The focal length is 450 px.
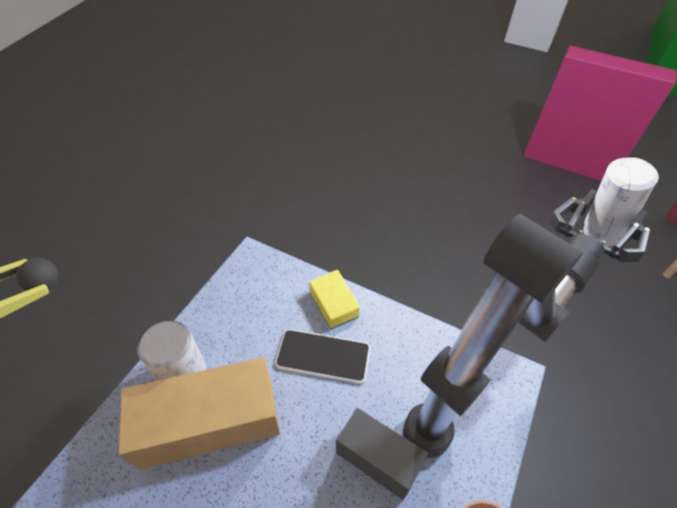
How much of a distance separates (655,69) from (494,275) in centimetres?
174.3

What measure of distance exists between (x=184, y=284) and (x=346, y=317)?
1.009 m

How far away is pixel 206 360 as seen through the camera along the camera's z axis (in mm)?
745

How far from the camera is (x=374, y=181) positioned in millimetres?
1962

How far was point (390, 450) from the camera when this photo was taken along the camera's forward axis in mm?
601

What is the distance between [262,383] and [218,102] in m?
1.988

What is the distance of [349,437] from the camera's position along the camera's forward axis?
61.1 cm

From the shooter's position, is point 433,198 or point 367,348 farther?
point 433,198

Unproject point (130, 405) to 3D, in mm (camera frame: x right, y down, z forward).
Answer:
(-283, 207, 617)

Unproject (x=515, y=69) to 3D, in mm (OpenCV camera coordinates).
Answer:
(999, -1042, 2557)

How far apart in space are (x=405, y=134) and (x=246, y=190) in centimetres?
81.5

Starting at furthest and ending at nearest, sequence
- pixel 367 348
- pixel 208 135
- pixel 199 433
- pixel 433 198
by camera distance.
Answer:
pixel 208 135 → pixel 433 198 → pixel 367 348 → pixel 199 433

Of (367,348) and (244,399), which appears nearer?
(244,399)

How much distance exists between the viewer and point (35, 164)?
1.999 metres

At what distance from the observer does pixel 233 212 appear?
6.028 ft

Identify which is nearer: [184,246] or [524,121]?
[184,246]

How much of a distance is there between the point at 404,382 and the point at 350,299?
16.2cm

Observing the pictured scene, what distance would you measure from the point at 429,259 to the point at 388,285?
0.667ft

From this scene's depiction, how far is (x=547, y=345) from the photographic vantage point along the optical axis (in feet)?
4.866

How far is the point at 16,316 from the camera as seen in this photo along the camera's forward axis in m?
1.524

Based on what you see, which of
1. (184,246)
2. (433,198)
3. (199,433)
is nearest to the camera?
(199,433)

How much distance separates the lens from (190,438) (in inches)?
23.56

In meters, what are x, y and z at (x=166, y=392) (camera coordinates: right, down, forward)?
(-0.239, 0.192, 0.630)
